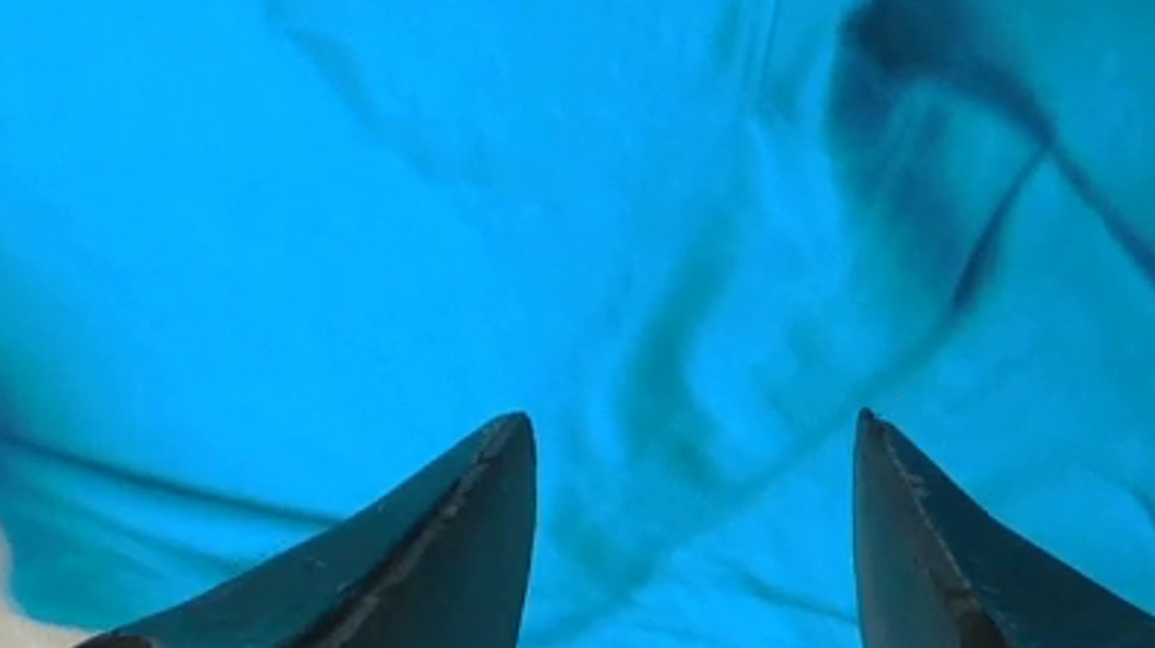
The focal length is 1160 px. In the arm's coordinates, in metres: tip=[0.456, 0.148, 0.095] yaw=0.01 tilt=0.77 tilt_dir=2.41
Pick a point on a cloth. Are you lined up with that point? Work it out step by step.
Cloth: pixel (678, 30)
Where the gripper would land if lowered straight down: (953, 275)
Offset right in the picture ~ -0.059 m
Offset up in the picture ~ 0.038 m
Picture right, in the arm's axes = (cos(yaw), sin(yaw)) = (cos(0.01), sin(0.01)) = (1.000, 0.010)
Picture up, in the arm's axes = (-sin(yaw), cos(yaw)) = (-0.010, 1.000)
Move = offset right * picture right + offset up * picture up = -0.059 * (1.000, 0.010) + 0.038 * (-0.010, 1.000) = (-0.059, 0.037) m
Goal = tip + move = (0.456, 0.148) + (-0.059, 0.037) = (0.397, 0.185) m
Length of the move = sqrt((-0.059)**2 + 0.037**2) = 0.070 m
Lined up (within 0.02 m)? 0.070 >= 0.02, so no
